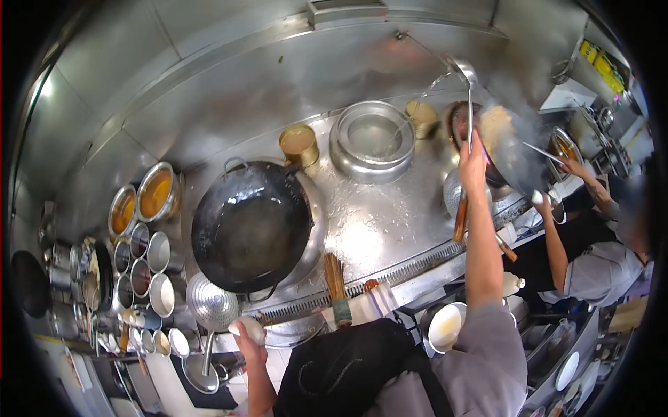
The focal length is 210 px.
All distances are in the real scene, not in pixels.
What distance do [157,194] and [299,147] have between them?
774 millimetres

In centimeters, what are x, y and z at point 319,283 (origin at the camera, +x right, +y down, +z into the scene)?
(-5.1, 28.6, 76.0)

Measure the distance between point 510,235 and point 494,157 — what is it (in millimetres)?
343

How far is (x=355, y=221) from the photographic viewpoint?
0.832 m

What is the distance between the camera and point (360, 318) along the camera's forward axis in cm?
63.9

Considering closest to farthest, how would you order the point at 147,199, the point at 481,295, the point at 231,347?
the point at 481,295 < the point at 231,347 < the point at 147,199

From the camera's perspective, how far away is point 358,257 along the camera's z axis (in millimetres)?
794

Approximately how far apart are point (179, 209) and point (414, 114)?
1.190 meters

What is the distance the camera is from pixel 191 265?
2.635ft

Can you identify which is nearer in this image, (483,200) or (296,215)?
(483,200)

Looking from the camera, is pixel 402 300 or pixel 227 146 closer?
pixel 402 300

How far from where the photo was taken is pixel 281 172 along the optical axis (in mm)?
756

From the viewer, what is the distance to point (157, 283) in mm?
617

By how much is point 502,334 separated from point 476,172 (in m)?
0.337

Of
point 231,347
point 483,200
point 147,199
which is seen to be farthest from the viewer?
point 147,199

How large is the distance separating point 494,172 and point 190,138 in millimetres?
1328

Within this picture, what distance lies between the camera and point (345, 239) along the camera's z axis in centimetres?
81.4

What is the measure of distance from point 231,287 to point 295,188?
1.306 feet

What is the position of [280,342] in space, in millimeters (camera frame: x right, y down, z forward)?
(-183, 473, 621)

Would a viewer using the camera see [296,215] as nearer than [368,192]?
Yes

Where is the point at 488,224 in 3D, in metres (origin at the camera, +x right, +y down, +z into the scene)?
(0.326, 0.037, 0.362)

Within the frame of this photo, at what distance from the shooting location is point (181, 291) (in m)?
0.677

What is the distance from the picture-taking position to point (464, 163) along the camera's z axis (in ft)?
1.376
